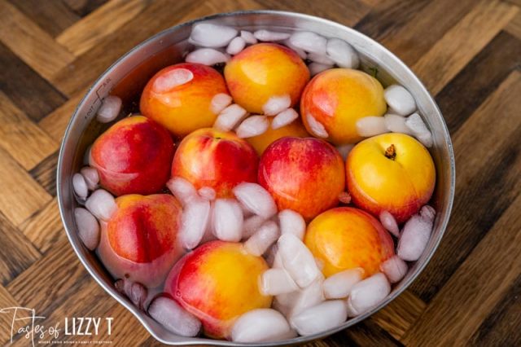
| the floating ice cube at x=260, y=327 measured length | 0.041 metres. |
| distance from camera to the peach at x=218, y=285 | 0.607 metres. |
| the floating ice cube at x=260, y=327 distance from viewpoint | 0.598 metres. |
